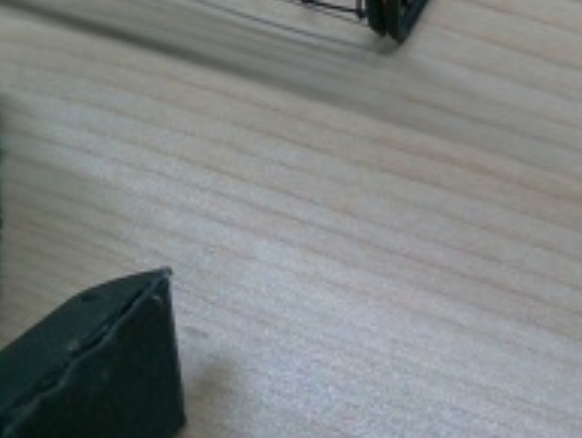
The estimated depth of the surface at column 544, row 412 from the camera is 9.1 centimeters.
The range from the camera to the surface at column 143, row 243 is 11.9 centimeters.
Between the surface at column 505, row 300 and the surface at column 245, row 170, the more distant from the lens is the surface at column 245, row 170.
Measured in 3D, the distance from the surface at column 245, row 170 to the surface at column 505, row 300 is 5.2 centimeters.
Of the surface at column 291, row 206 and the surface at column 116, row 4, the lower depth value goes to the surface at column 291, row 206.
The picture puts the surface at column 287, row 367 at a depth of 10.3 centimeters.
